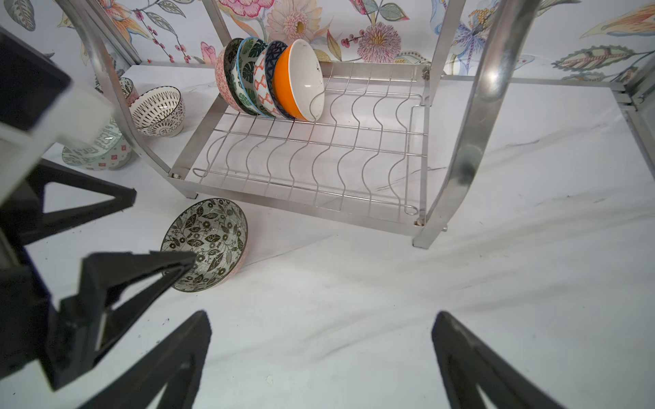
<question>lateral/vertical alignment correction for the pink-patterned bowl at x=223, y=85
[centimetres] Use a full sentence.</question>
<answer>Before approaching the pink-patterned bowl at x=223, y=85, the arm must first move 14.8 cm to the left and 6.7 cm up.</answer>
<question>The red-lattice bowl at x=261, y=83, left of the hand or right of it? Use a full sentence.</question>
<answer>With respect to the fingers, the red-lattice bowl at x=261, y=83 is located on the left.</answer>
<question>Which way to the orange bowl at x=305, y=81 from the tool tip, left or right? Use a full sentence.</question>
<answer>With the gripper as reference, the orange bowl at x=305, y=81 sits to the left.</answer>
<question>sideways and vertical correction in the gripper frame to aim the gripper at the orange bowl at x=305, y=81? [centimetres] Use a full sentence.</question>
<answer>Aligning the claw with the orange bowl at x=305, y=81 in the tool frame takes 1.9 cm to the left and 7.0 cm up.</answer>
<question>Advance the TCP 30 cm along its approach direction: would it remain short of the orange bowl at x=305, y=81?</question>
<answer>Yes.</answer>
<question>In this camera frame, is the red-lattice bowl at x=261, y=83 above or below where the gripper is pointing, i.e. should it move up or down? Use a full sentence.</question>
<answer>To line up on the red-lattice bowl at x=261, y=83, the camera view shows the gripper should go up.</answer>
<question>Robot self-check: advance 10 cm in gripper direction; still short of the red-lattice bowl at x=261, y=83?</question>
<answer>Yes.</answer>
